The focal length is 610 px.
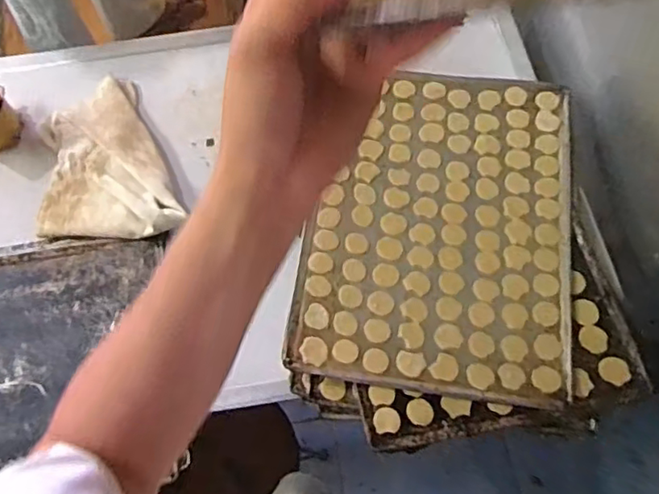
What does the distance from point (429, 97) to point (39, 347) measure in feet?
2.080

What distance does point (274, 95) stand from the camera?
289 mm

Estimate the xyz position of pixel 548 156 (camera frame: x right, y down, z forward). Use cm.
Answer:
(29.3, -12.2, 85.0)

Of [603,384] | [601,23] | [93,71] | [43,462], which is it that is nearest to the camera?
[43,462]

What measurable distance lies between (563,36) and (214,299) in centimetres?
80.5

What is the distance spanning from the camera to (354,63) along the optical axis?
31.7cm

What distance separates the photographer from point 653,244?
830 millimetres

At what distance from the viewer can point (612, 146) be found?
90.4 cm

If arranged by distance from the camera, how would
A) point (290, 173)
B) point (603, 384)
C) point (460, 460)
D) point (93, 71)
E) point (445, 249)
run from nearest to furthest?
1. point (290, 173)
2. point (603, 384)
3. point (445, 249)
4. point (93, 71)
5. point (460, 460)

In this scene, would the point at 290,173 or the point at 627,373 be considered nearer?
the point at 290,173

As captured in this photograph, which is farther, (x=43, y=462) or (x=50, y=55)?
(x=50, y=55)

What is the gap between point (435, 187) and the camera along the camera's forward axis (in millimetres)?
838

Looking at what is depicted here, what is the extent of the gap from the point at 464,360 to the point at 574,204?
0.878ft

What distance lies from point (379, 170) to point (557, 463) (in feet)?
3.404

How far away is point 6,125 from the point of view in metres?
0.929

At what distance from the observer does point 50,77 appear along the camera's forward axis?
3.232 ft

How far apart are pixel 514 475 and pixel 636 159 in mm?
956

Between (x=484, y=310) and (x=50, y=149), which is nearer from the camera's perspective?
(x=484, y=310)

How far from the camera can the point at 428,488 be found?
153.8cm

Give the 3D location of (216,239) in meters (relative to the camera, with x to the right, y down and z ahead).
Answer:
(-0.062, -0.004, 0.333)

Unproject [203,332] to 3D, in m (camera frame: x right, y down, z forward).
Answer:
(-0.077, 0.052, 0.368)

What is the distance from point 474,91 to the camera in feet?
2.941

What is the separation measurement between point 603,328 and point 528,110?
31.8cm
